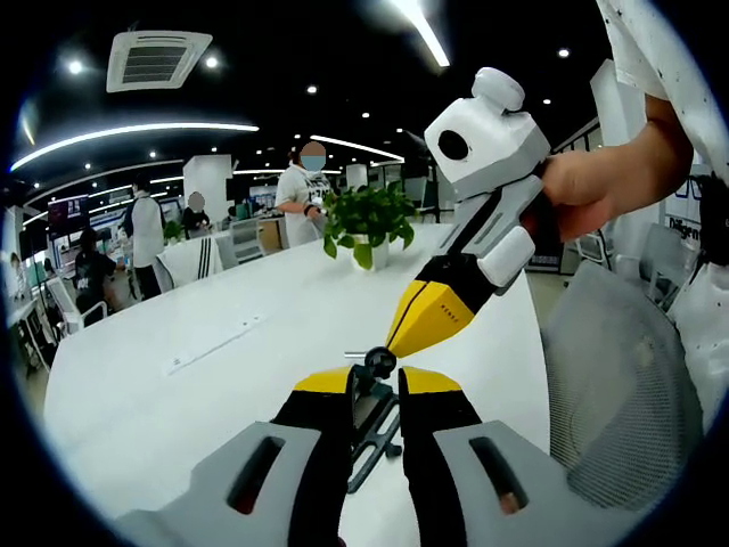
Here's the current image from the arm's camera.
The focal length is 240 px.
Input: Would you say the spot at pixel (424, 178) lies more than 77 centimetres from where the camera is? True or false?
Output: True
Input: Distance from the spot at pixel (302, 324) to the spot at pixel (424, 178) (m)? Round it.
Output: 1.71 metres
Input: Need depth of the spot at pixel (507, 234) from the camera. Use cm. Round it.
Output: 11 centimetres
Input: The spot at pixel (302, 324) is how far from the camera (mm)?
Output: 498 millimetres
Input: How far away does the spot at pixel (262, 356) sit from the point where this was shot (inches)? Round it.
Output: 15 inches
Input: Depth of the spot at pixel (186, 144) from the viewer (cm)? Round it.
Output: 352 centimetres
